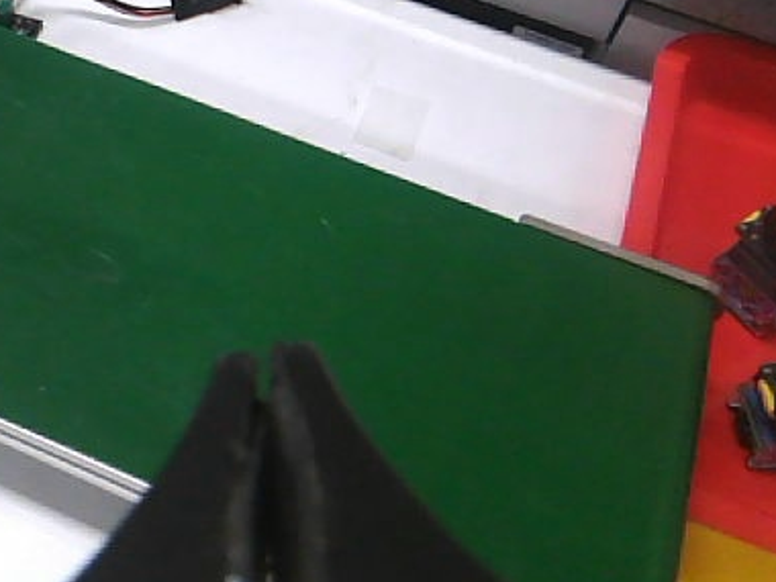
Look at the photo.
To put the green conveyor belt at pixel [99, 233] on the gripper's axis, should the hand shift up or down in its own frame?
Down
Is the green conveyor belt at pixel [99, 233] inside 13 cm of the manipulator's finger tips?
No
